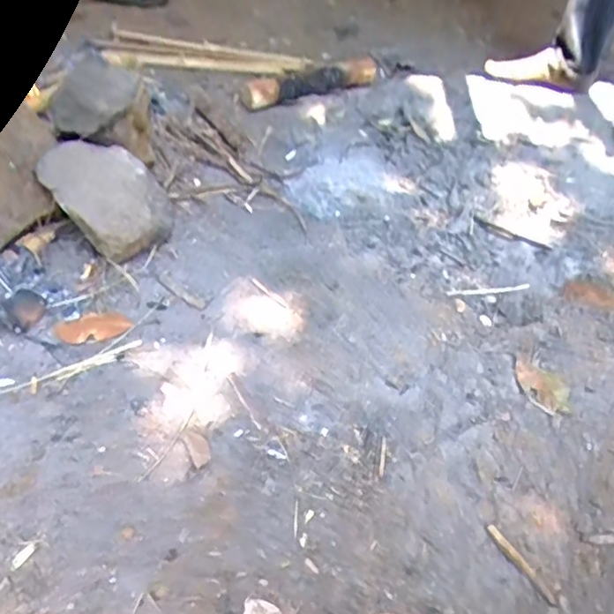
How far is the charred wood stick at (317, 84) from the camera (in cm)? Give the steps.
Endpoints: (241, 98), (377, 66)
Physical size: about 33.4 cm
Apparent size = sqrt((377 - 241)^2 + (98 - 66)^2) = 140 px
Focal length: about 610 px
Depth = focal length * physical size / apparent size = 610 * 33.4 / 140 = 145.5 cm
